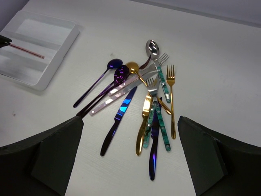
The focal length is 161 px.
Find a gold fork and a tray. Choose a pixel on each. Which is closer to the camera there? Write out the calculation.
Gold fork: at (171, 102), depth ≈ 44.4 cm
Tray: at (60, 60), depth ≈ 53.1 cm
Depths: 44.4 < 53.1
Answer: gold fork
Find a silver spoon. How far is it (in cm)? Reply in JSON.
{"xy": [152, 47], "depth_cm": 50.1}
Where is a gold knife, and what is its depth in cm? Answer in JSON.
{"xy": [143, 124], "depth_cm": 42.7}
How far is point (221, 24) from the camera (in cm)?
53.0
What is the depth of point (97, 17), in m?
0.605
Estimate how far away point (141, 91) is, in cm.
46.9
